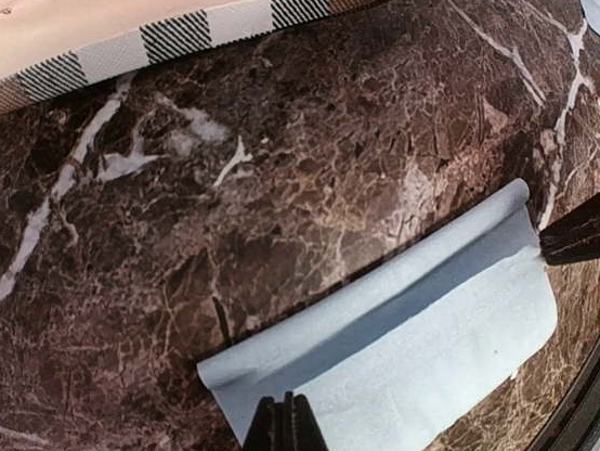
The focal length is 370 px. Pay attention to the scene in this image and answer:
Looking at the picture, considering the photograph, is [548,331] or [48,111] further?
[548,331]

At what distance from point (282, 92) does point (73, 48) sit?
0.227ft

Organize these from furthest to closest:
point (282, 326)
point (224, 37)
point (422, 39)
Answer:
point (422, 39) → point (282, 326) → point (224, 37)

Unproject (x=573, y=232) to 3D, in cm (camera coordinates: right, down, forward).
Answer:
(8.7, 0.3, 9.7)

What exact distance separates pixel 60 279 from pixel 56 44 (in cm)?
8.0

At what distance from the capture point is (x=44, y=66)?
67 millimetres

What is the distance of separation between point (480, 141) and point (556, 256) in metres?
0.055

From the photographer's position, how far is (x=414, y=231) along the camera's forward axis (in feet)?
0.410

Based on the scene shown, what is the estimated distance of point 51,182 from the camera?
10.1cm

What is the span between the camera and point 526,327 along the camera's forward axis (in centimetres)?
13.3

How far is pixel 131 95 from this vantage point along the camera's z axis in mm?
109

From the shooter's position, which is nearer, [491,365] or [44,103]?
[44,103]

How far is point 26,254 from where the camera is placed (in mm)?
98

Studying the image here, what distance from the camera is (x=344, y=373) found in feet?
0.379

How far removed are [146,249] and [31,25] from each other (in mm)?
94

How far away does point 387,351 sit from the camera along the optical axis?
0.391 ft

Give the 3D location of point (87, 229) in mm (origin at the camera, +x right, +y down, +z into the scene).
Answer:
(-66, 2, 103)

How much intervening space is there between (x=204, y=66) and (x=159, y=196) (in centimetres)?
4.6

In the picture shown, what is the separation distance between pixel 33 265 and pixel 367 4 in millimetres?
130

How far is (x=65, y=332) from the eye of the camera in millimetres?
99

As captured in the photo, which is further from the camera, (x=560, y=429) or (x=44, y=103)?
(x=560, y=429)

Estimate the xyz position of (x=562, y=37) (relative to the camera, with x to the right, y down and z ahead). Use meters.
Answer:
(0.152, -0.104, 0.157)

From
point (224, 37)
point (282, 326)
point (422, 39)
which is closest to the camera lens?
point (224, 37)
